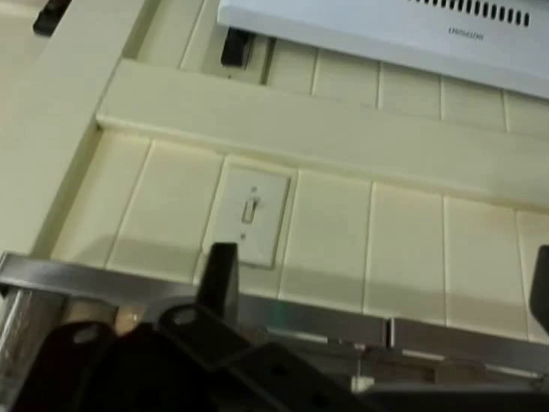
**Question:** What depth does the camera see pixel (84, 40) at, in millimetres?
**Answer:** 698 millimetres.

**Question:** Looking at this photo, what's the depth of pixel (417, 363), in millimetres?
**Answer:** 471 millimetres.

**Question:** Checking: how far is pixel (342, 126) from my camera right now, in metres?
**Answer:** 0.668 metres.

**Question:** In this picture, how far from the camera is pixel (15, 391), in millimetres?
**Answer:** 427 millimetres.

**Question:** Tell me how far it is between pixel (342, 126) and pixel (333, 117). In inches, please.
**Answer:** 0.7 inches.

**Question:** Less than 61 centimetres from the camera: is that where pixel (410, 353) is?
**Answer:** Yes.

